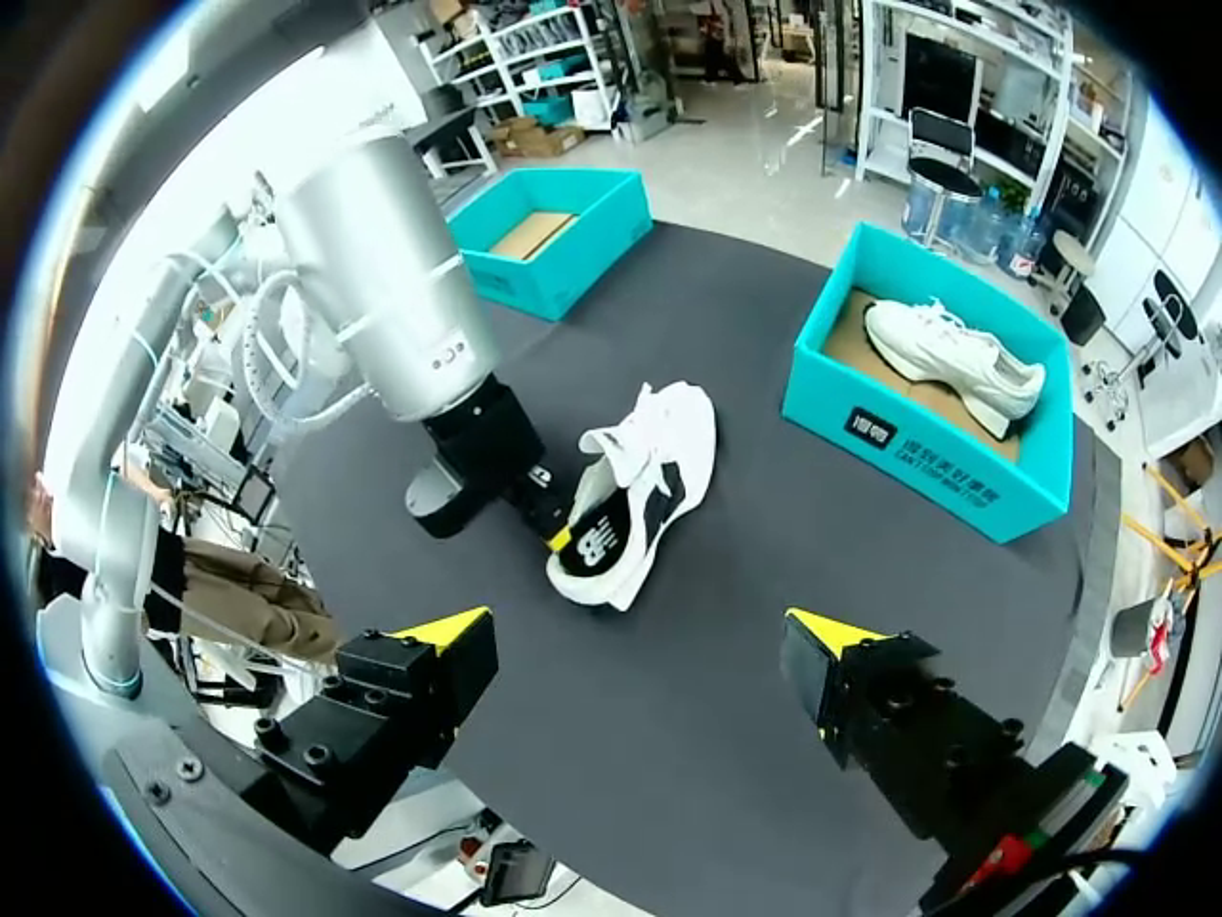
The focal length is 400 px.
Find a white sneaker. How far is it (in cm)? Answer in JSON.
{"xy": [655, 453], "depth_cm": 42.4}
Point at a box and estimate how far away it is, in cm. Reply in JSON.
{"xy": [604, 199], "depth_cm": 56.0}
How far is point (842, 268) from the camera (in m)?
0.42
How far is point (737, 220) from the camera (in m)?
1.82
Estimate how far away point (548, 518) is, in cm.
34.5
